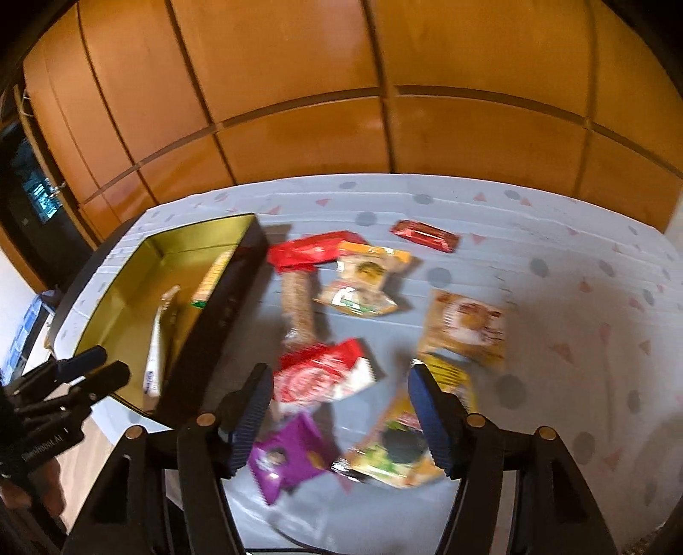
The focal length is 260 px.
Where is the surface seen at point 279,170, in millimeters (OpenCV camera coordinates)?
(-131, -279, 520)

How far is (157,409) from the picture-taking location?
165 mm

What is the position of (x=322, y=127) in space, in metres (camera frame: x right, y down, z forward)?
(-0.031, -0.320, 0.420)

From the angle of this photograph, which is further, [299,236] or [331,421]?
[299,236]

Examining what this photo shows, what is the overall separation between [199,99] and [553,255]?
720 millimetres

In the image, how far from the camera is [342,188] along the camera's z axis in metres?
0.423

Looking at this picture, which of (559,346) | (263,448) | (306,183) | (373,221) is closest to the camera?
(263,448)

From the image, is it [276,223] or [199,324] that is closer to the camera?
[199,324]

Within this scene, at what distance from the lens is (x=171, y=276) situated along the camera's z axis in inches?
14.63

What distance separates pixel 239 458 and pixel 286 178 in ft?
1.742

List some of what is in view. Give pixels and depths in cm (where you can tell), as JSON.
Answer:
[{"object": "long cereal bar", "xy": [299, 303], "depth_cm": 24.8}, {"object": "tin", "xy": [128, 273], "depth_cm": 36.0}, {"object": "purple packet", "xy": [286, 461], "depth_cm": 15.4}, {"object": "yellow-green pack", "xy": [397, 457], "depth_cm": 14.7}, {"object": "red-and-white packet", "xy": [320, 372], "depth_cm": 20.9}, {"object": "pale cloth", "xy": [576, 342]}]

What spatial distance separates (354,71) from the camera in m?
0.317

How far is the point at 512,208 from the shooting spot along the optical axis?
327 mm

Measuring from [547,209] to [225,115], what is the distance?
647 mm

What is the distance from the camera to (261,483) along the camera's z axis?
0.147 metres

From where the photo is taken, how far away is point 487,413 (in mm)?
175

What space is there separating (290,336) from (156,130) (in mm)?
695

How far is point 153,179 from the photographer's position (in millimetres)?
612
